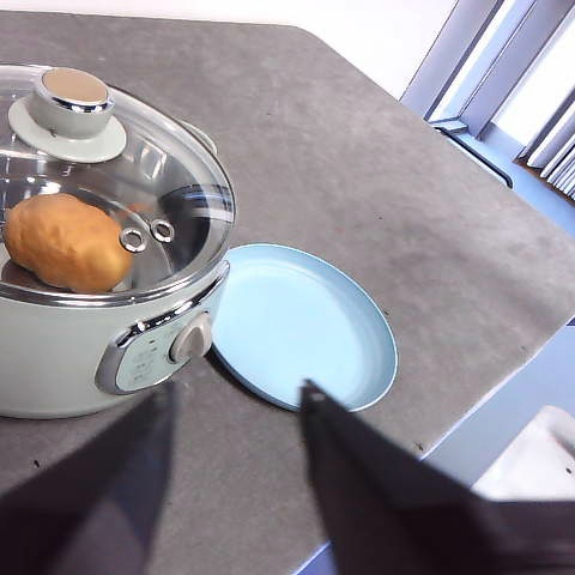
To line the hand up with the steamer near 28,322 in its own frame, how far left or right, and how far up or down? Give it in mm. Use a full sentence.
To center the steamer near 28,322 on the tool axis, the gripper moves 112 mm left and 47 mm down.
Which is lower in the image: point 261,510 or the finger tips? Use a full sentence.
In the image, point 261,510 appears lower than the finger tips.
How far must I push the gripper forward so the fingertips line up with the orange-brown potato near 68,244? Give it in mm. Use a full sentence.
Only counting the approach direction, the orange-brown potato near 68,244 is forward of the fingertip plane by 230 mm.
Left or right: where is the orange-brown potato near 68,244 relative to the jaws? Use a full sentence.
Relative to the end effector, the orange-brown potato near 68,244 falls on the left.
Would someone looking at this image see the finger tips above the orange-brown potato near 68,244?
No.
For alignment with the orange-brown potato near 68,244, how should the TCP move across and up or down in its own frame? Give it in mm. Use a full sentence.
The alignment correction needed for the orange-brown potato near 68,244 in the gripper's own frame is 111 mm left and 27 mm down.
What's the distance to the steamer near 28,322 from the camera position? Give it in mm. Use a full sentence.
Relative to the camera, the steamer near 28,322 sits at a depth of 291 mm.
